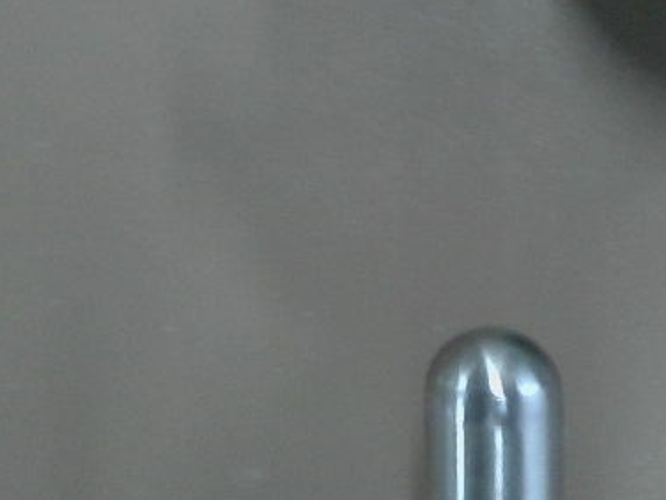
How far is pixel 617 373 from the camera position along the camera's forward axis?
21.4 cm

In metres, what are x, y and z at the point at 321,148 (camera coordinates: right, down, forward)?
(-0.003, -0.028, 0.225)

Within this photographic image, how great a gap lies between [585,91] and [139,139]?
0.407 ft

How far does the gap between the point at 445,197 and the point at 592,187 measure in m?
0.039

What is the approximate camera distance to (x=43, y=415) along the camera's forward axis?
252mm

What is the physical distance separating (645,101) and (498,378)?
0.329 feet

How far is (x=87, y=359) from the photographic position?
9.71 inches

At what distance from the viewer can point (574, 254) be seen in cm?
21.3

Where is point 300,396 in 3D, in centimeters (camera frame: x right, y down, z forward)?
(-0.9, 4.0, 23.5)

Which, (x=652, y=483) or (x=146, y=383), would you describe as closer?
(x=652, y=483)

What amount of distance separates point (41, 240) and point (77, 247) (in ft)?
0.035

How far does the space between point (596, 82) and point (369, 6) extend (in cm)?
6.4

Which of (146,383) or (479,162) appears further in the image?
(146,383)

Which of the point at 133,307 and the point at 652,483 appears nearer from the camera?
the point at 652,483

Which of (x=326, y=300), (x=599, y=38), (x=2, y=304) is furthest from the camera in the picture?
(x=2, y=304)

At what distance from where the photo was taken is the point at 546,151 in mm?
212

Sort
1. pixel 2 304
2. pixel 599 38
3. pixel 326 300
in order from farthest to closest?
pixel 2 304
pixel 326 300
pixel 599 38

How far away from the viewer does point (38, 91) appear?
0.240 meters

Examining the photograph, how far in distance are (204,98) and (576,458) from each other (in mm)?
141

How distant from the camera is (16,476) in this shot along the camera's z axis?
0.256 metres

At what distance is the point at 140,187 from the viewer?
9.34 inches

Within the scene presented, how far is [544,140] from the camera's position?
0.212 m

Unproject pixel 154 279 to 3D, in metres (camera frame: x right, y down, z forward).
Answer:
(-0.050, 0.008, 0.239)
